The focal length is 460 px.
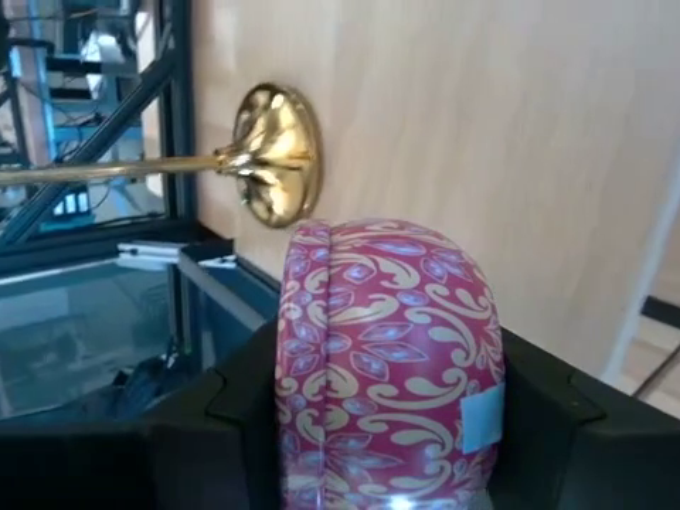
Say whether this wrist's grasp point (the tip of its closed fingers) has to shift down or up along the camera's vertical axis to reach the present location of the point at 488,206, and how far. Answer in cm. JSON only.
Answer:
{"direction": "up", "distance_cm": 3.3}

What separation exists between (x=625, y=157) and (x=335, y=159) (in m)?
0.106

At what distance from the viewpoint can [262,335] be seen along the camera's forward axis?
89mm

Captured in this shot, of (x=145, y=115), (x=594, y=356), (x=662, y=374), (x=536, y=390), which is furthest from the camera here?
(x=145, y=115)

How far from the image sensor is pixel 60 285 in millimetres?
1128

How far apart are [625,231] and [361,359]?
8.1cm

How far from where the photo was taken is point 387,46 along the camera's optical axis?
155 mm

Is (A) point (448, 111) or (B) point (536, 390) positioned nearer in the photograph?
(B) point (536, 390)

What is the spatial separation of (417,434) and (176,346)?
0.731 metres

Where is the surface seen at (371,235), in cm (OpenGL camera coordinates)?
(0.6, 0.4, -8.4)

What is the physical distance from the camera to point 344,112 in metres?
0.177

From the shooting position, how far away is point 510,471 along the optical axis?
7.6cm

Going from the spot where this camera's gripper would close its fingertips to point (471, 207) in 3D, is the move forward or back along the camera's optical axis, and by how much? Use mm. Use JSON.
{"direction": "forward", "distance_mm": 34}

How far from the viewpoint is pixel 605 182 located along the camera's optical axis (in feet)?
0.369

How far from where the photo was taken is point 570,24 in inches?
4.39

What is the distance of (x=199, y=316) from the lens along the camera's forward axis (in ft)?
2.316

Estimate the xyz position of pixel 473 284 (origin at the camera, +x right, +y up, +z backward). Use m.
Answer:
(0.024, -0.005, -0.082)

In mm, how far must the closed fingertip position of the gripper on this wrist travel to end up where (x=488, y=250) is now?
52

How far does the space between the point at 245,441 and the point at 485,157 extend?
0.354 feet

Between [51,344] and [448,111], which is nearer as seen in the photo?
[448,111]

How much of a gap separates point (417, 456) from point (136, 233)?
602mm

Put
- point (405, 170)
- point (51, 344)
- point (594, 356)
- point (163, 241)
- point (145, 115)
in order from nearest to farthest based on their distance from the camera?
point (594, 356) < point (405, 170) < point (163, 241) < point (145, 115) < point (51, 344)

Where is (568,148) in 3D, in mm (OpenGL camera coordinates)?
(59, 28, -118)

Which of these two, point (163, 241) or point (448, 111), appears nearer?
point (448, 111)

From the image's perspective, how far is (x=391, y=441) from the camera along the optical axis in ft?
0.225

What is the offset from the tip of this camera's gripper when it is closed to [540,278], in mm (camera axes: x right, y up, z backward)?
(47, 11, -21)

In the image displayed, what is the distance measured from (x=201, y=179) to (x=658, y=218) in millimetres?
582
